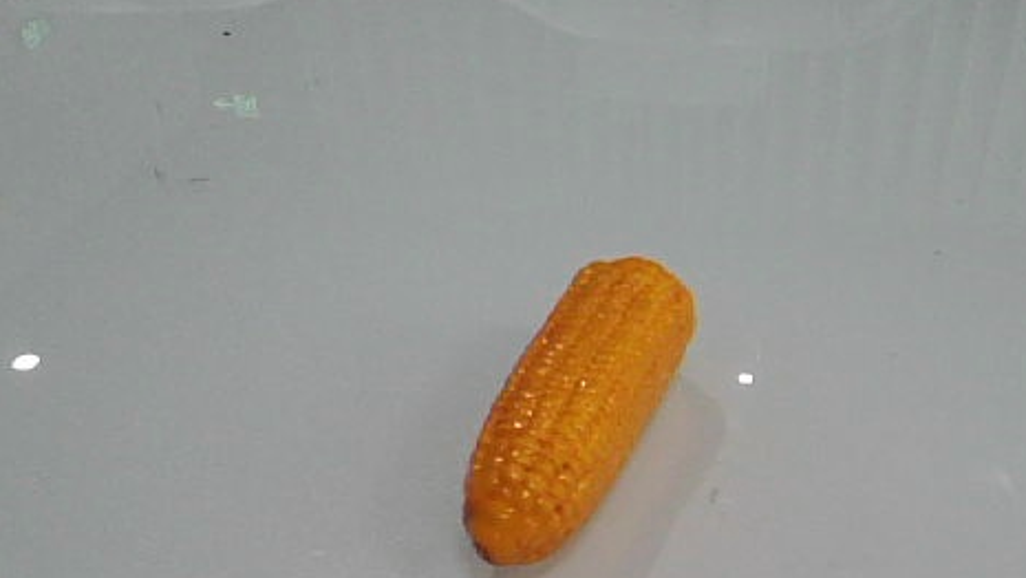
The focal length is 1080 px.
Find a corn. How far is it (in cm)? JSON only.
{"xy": [568, 420], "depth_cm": 32.0}
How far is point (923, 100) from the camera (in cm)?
61.4
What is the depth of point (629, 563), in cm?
32.8
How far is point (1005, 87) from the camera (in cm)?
62.9
